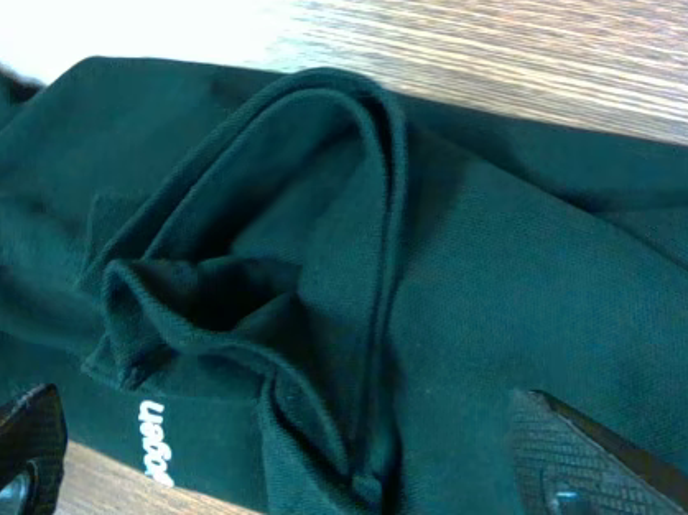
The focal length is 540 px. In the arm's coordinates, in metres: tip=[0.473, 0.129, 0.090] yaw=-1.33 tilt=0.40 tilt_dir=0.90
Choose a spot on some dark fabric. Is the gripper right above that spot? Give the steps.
Dark fabric: pixel (308, 257)
Spot straight below the gripper: (354, 311)
Offset right in the image ≈ -0.015 m
Offset up in the image ≈ 0.015 m
Image right, in the arm's axes = (cos(yaw), sin(yaw)) = (cos(-1.33), sin(-1.33)) = (0.238, -0.971)
Image up, in the arm's axes = (-sin(yaw), cos(yaw)) = (0.971, 0.238)
Move = offset right × image right + offset up × image up = -0.015 × (0.238, -0.971) + 0.015 × (0.971, 0.238) = (0.011, 0.018) m
New position = tip + move = (0.473, 0.129) + (0.011, 0.018) = (0.484, 0.147) m
Length of the move = √(0.011² + 0.018²) = 0.021 m
Lined up (within 0.02 m)? 0.021 ≥ 0.02, so no
